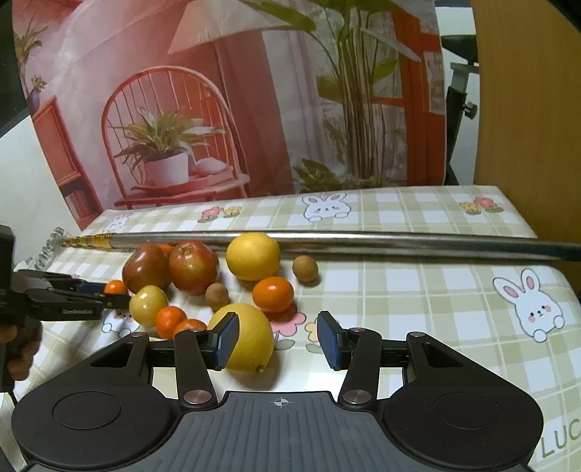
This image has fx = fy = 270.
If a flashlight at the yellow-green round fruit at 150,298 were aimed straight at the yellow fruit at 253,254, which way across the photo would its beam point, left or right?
right
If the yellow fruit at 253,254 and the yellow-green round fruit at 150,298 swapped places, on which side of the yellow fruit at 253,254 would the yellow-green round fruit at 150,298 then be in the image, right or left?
right
